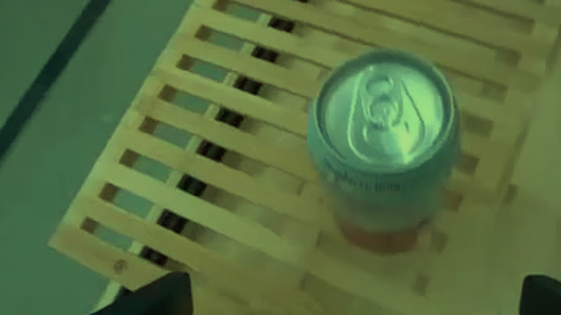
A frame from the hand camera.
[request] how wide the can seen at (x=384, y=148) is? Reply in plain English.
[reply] The true width of the can seen at (x=384, y=148) is 2 inches.
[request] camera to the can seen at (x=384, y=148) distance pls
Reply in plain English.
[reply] The distance between the lens and the can seen at (x=384, y=148) is 8 inches.
